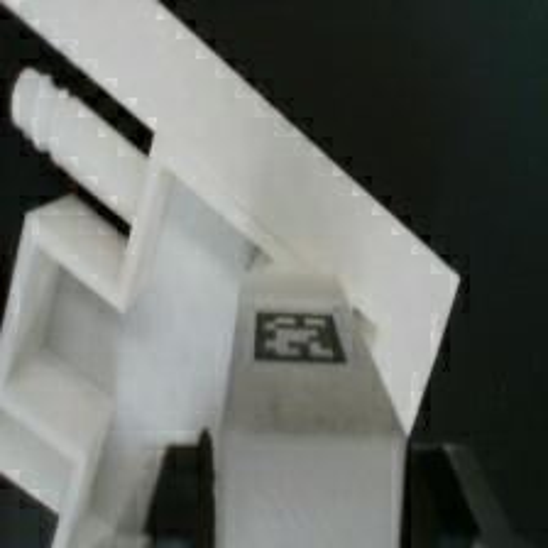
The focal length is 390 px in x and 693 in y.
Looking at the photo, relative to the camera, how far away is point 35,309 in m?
0.138

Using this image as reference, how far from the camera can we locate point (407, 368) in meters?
0.130

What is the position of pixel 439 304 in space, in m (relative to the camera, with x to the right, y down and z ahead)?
(0.053, 0.007, 0.129)

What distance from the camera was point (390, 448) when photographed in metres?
0.065

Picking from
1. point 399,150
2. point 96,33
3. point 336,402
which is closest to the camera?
point 336,402

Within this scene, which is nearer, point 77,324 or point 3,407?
point 3,407

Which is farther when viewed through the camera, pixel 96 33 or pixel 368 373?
pixel 96 33

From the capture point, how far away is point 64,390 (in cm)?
14.5

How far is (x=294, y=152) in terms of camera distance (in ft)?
0.392

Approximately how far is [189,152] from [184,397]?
6.3cm

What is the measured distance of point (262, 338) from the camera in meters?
0.090

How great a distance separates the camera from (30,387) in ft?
0.446

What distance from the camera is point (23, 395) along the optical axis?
132 mm

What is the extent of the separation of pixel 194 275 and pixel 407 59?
93mm

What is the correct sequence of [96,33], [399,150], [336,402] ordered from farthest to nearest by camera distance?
[399,150] → [96,33] → [336,402]

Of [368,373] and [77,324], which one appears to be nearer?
[368,373]

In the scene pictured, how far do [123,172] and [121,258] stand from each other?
0.018m

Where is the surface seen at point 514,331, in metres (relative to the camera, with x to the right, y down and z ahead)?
(0.097, 0.014, 0.160)

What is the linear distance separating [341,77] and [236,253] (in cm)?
5.5

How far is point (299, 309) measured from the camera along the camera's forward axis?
10.4 centimetres

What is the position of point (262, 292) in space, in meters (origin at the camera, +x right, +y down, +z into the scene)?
(-0.004, 0.004, 0.112)

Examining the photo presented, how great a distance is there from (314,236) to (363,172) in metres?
0.037
